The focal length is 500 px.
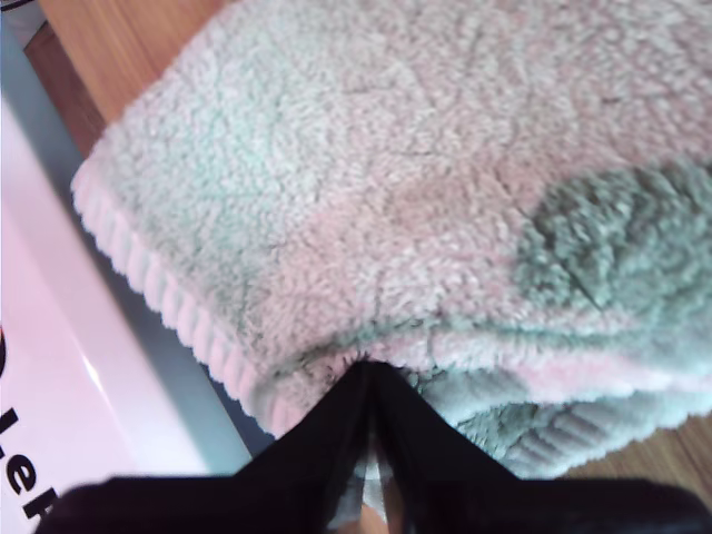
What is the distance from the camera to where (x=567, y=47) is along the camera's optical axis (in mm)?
105

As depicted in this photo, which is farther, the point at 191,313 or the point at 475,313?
the point at 191,313

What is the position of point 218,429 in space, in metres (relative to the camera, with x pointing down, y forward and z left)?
(0.057, 0.179, 0.051)

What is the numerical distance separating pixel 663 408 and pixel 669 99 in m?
0.063

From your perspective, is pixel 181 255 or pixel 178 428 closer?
pixel 181 255

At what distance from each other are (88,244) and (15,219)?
0.031m

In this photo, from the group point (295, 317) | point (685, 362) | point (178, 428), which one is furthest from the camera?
point (178, 428)

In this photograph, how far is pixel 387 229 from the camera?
123 millimetres

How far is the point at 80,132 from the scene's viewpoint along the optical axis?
0.569ft

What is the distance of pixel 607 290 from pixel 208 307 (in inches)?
3.80

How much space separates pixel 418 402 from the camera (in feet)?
0.341

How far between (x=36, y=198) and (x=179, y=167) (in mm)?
74

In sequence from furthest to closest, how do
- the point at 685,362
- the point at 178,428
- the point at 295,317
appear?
the point at 178,428, the point at 295,317, the point at 685,362

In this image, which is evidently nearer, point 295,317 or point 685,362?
point 685,362

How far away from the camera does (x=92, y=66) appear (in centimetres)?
16.0

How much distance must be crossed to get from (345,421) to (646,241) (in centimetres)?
6.9

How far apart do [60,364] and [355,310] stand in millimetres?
118

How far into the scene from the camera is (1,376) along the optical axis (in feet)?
0.604

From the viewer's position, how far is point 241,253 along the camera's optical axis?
5.30 inches

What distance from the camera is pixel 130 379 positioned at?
16.8 cm

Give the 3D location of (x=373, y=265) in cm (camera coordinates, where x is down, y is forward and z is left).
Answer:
(-0.1, 12.3, -0.2)

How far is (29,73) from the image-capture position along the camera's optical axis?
18.4 cm

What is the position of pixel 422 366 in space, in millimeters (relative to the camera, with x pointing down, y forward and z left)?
(22, 115, -13)
